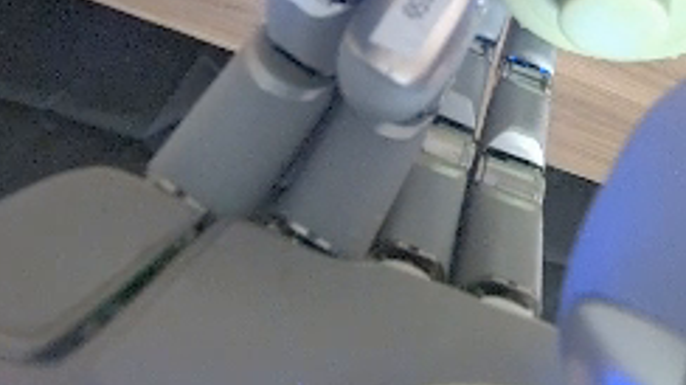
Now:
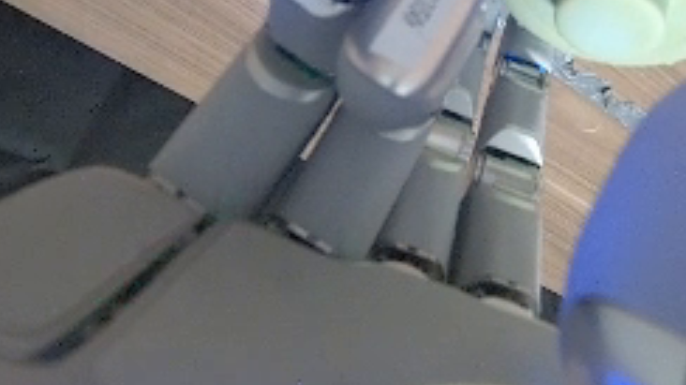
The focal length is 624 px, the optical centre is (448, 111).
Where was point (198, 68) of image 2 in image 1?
[587, 154]
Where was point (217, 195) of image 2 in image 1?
on the gripper
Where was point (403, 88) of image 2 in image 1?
moved
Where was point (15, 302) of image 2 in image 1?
on the gripper
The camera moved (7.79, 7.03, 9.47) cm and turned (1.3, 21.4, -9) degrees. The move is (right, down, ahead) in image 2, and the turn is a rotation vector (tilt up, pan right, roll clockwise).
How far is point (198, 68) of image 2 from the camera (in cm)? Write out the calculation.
Match in image 1: (587, 154)
Lens distortion: small
Corrected for the turn = (587, 154) rotated by (-1.3, -21.4, 9) degrees = (342, 171)
Parallax in x = 342 - 198 = 144 px
Pixels from centre = 342 - 448 = -106 px
Depth = (focal length * move right - pixels from centre * move ahead) / parallax = (624 * 7.79 - (-106) * 9.47) / 144 = (4860.96 - (-1003.82)) / 144 = 5864.78 / 144 = 40.7 cm
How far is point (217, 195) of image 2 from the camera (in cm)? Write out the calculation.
Match in image 1: it moves with the camera, so can't triangulate
Depth by eye ≈ 8.9 cm
